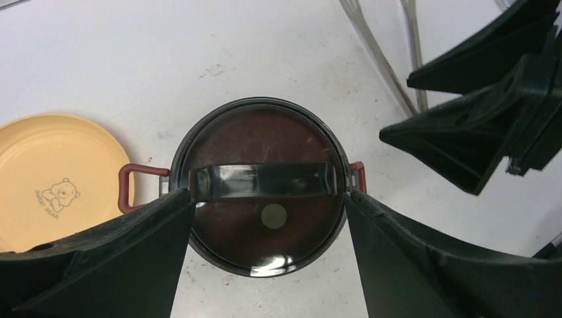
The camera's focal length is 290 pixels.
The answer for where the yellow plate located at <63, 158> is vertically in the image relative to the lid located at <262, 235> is up.
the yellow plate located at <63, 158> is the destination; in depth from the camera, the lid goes farther
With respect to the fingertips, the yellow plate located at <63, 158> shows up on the left side of the frame.
